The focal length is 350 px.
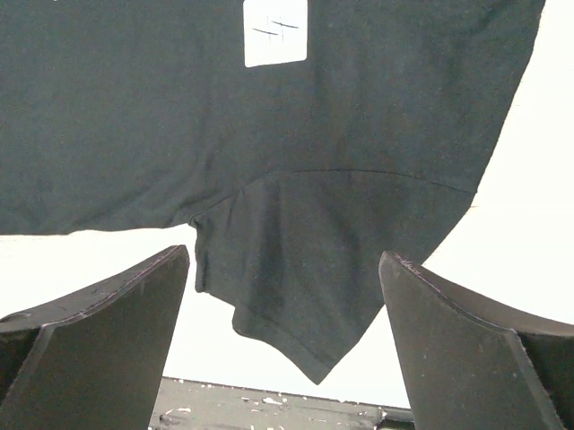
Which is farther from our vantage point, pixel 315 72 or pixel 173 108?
pixel 173 108

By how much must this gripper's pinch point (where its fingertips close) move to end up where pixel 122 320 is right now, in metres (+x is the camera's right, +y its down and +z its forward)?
(-0.041, 0.010, -0.058)

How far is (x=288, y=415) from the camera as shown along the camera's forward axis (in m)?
0.30

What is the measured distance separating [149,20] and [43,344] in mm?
305

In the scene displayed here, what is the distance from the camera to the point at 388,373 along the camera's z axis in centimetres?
26.5

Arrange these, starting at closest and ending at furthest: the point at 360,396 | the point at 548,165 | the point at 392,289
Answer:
1. the point at 392,289
2. the point at 548,165
3. the point at 360,396

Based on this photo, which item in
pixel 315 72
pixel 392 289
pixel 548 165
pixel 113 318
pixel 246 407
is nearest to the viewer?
pixel 113 318

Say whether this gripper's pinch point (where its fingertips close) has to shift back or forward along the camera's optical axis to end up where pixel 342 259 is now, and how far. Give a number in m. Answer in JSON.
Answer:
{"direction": "forward", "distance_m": 0.116}

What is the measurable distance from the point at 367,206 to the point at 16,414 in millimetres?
223

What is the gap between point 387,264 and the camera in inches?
5.41

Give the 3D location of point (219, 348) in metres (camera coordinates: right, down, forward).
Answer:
(-0.062, 0.120, 0.312)

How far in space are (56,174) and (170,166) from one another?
0.14 metres

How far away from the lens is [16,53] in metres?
0.34

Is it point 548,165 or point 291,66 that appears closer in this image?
point 548,165

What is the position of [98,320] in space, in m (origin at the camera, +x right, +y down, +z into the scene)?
(-0.043, 0.024, 0.080)

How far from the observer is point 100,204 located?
0.34 metres

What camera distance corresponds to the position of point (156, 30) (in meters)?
0.29

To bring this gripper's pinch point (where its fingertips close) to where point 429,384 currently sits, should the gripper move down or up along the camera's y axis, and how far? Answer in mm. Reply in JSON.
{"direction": "down", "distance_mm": 29}

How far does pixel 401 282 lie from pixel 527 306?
0.544ft

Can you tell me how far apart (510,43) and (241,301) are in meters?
0.27

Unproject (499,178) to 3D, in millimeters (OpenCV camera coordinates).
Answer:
(136, -23, 225)

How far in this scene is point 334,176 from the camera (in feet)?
0.85

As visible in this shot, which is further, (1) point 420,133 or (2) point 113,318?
(1) point 420,133

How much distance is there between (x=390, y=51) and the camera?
23.6 cm

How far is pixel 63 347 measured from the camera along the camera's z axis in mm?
67

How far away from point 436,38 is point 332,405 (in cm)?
28.2

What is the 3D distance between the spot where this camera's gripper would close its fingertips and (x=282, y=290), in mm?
142
